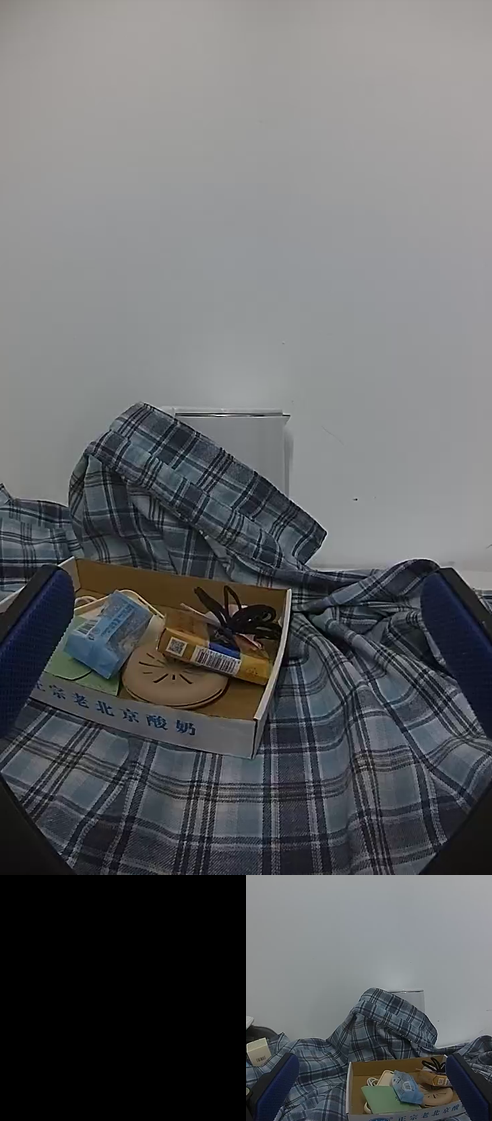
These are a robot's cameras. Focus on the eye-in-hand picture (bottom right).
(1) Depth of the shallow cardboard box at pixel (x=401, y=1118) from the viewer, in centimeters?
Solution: 21.9 cm
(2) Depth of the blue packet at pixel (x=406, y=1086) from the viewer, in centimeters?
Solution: 26.8 cm
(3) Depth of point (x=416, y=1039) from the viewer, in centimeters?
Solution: 42.2 cm
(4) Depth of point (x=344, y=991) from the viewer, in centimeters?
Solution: 55.6 cm
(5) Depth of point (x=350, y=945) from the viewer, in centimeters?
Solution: 54.4 cm
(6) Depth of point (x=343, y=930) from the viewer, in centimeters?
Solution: 53.7 cm
